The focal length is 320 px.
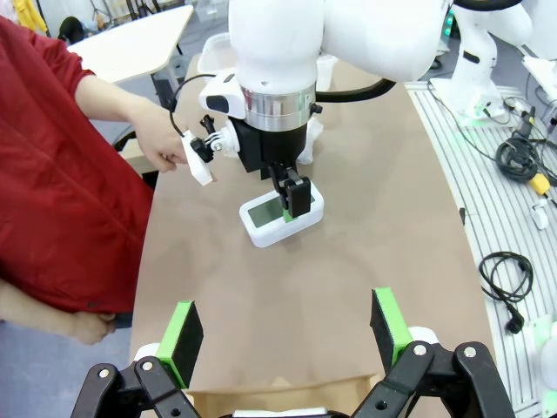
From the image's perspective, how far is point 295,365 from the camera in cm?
43.0

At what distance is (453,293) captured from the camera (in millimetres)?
460

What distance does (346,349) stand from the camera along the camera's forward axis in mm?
435

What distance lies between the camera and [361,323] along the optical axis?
45.4 centimetres

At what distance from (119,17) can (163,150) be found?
164.03 inches

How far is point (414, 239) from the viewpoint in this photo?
517 millimetres

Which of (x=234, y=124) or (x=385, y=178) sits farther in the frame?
(x=385, y=178)

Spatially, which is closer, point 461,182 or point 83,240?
point 83,240

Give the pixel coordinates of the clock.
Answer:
[280,218]

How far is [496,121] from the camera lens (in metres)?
0.80

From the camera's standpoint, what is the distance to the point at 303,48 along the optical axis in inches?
10.14

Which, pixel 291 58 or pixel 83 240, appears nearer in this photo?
pixel 291 58

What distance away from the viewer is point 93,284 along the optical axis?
56.8cm

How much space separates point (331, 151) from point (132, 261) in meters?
0.51

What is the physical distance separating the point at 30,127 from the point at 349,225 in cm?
59.6

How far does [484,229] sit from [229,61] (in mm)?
808

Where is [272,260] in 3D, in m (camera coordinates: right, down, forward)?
(-0.014, 0.078, 0.522)

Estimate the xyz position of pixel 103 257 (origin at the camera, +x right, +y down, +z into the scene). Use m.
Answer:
(-0.370, 0.090, 0.584)
